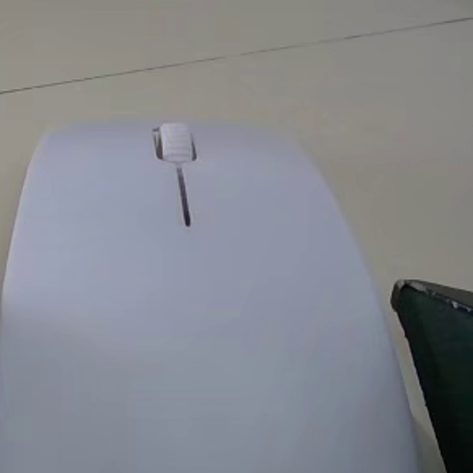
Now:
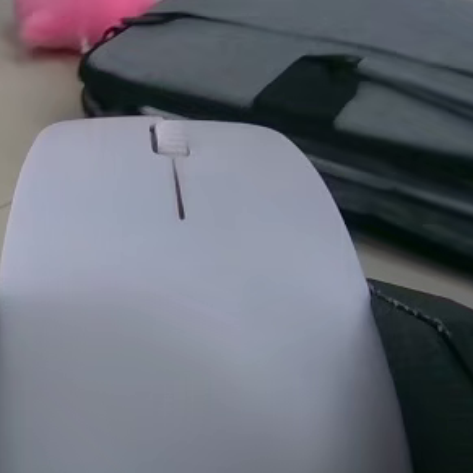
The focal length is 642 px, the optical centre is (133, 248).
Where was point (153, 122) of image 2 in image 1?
moved
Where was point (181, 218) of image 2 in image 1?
moved
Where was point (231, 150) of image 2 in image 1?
moved
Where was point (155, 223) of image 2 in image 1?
moved
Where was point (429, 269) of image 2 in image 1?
out of view
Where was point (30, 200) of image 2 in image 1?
moved
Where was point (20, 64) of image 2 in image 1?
out of view
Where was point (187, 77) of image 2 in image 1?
out of view
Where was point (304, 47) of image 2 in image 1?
out of view
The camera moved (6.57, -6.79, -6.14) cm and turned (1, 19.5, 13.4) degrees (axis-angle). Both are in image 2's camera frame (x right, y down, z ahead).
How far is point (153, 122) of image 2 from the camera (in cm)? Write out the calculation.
Same point in image 1: it moved, so can't triangulate
Depth: about 12.8 cm
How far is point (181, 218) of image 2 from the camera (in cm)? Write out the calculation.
Same point in image 1: it moved, so can't triangulate
Depth: about 10.1 cm
